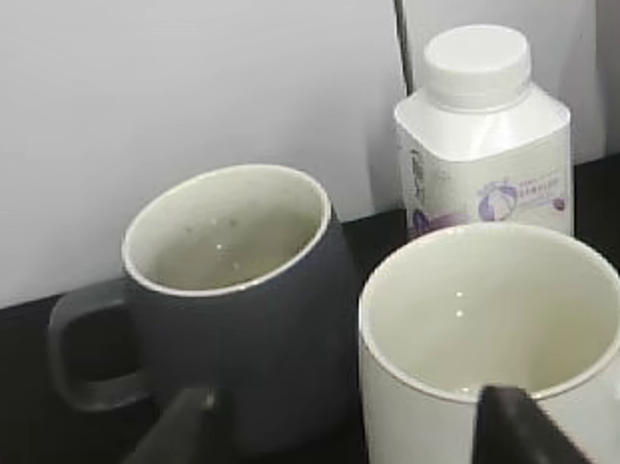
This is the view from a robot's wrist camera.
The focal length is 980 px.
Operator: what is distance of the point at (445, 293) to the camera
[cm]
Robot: 32.3 centimetres
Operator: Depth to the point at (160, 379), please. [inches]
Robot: 13.5 inches
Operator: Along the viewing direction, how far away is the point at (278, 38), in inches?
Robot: 16.5 inches
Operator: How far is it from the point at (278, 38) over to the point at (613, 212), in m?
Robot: 0.168 metres
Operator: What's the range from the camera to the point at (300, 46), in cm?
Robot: 42.2 centimetres
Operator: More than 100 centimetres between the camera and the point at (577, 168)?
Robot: nope
